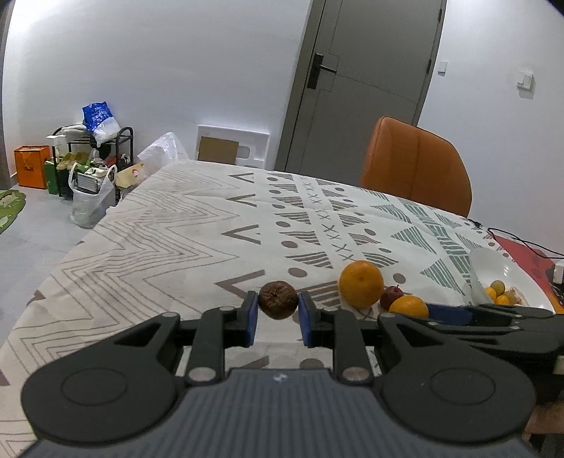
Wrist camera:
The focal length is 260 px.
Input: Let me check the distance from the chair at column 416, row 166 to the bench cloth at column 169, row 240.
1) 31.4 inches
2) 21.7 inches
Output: 1) 31.4 inches
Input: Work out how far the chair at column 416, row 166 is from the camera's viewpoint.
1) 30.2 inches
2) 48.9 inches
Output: 1) 30.2 inches
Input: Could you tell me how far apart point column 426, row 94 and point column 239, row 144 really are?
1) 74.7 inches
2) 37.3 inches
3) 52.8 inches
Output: 3) 52.8 inches
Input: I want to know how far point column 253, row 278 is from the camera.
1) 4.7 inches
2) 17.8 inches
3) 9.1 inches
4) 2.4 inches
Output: 3) 9.1 inches
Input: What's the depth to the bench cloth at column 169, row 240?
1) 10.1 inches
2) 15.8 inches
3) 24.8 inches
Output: 1) 10.1 inches
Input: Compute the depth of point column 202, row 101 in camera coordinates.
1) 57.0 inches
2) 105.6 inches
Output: 1) 57.0 inches
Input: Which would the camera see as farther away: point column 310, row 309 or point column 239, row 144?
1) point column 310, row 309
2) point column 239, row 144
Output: 2) point column 239, row 144
